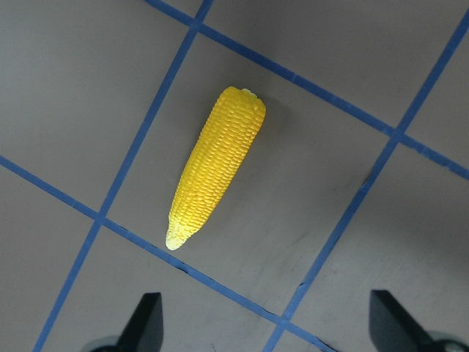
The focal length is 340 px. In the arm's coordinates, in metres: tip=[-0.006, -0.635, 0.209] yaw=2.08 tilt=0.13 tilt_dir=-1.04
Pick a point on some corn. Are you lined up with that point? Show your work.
Corn: at (230, 130)
Spot straight below the gripper: (272, 209)
Gap right in the picture ≈ -0.038 m
Gap up in the picture ≈ 0.084 m
Picture right, in the arm's axes = (cos(yaw), sin(yaw)) = (cos(2.08), sin(2.08)) = (-0.487, 0.873)
Picture up, in the arm's axes = (-sin(yaw), cos(yaw)) = (-0.873, -0.487)
Move = gap right × picture right + gap up × picture up = -0.038 × (-0.487, 0.873) + 0.084 × (-0.873, -0.487) = (-0.055, -0.074) m
Goal = tip + move = (-0.006, -0.635) + (-0.055, -0.074) = (-0.061, -0.709) m
Length of the move = √((-0.055)² + (-0.074)²) = 0.092 m
Lined up (within 0.02 m)? 0.092 ≥ 0.02, so no
